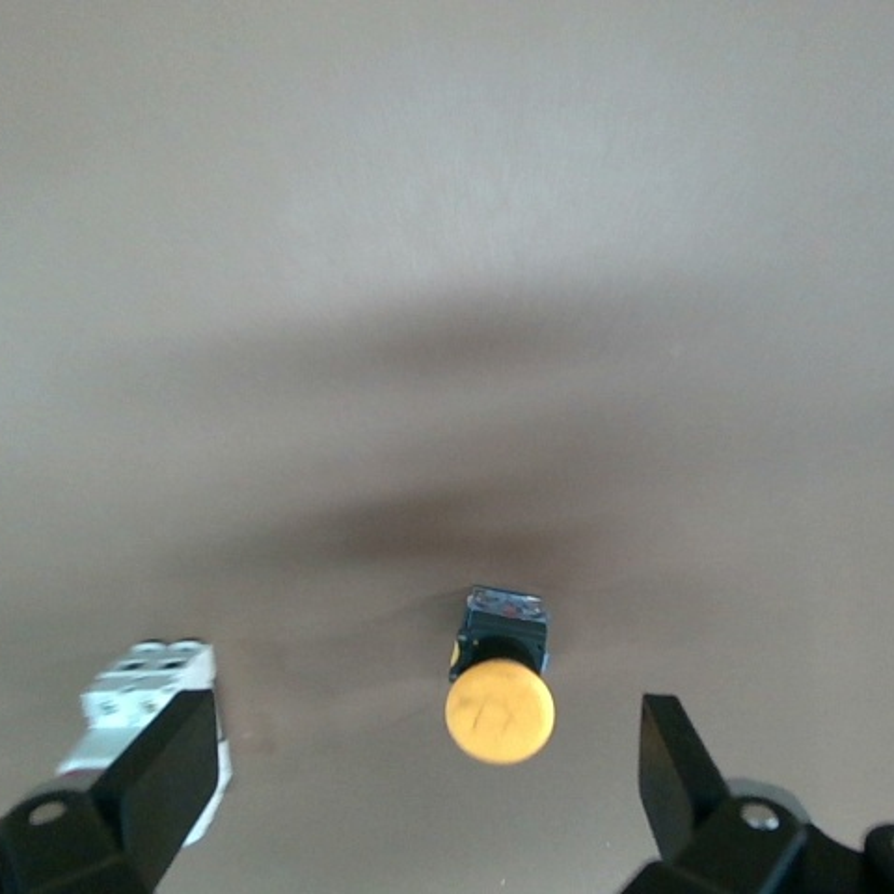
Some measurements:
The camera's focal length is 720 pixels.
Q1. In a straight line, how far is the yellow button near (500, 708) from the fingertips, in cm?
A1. 9.2 cm

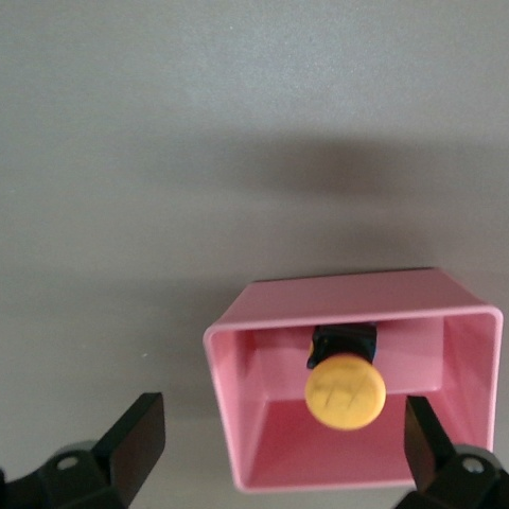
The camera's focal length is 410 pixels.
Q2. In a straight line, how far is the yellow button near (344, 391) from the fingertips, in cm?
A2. 3.9 cm

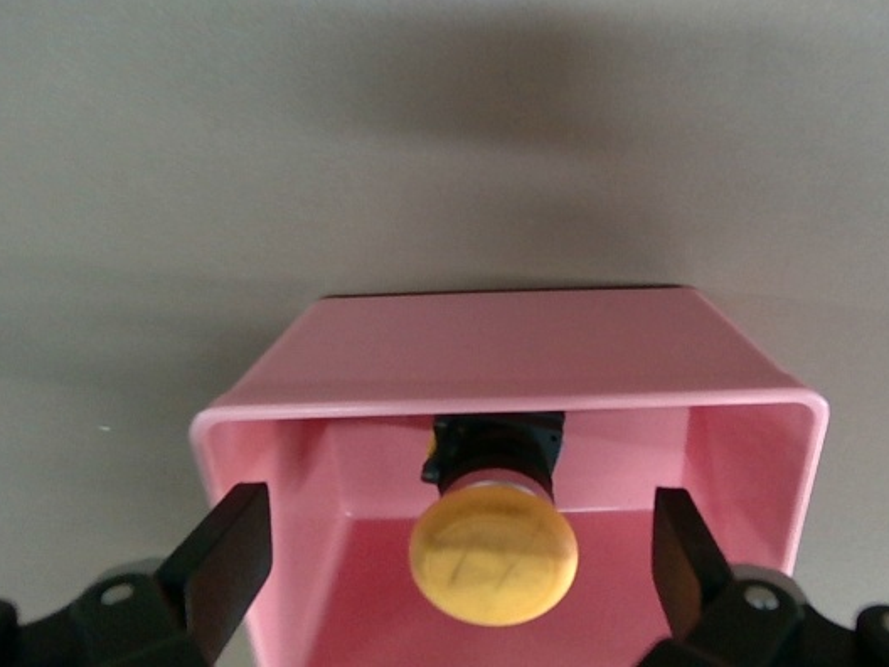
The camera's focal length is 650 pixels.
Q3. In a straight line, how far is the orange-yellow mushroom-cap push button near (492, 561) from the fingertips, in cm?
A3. 2.1 cm

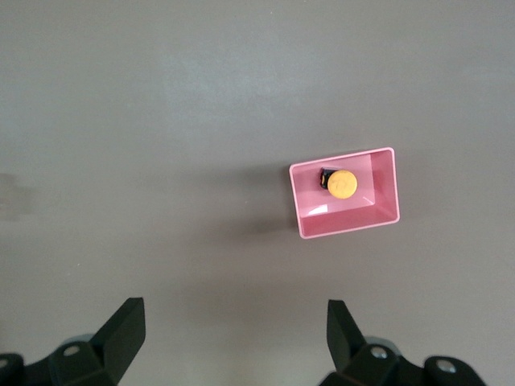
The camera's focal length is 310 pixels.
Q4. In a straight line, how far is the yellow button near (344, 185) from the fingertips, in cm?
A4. 28.8 cm

